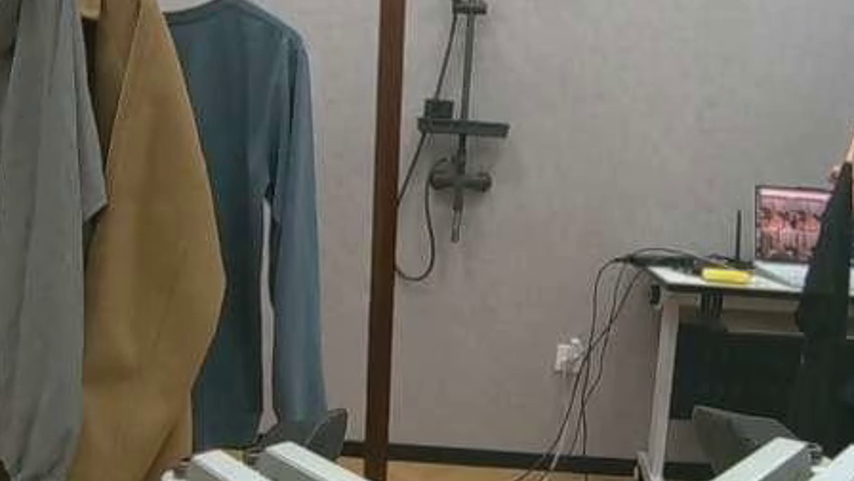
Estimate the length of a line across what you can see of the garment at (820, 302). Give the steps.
Actual size ≈ 8.0 cm
Opposite edges: (800, 301), (847, 305)
Size in the image = sqrt((847 - 800)^2 + (305 - 301)^2) = 47 px
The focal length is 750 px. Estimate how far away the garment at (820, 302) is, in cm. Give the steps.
Distance from the camera = focal length * actual size / size in the image = 750 * 8.0 / 47 = 127.7 cm
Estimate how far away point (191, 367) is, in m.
0.936
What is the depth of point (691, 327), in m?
2.159
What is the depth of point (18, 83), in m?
0.886
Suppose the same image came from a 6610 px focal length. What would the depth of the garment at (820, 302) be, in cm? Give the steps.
Distance from the camera = focal length * actual size / size in the image = 6610 * 8.0 / 47 = 1125.1 cm
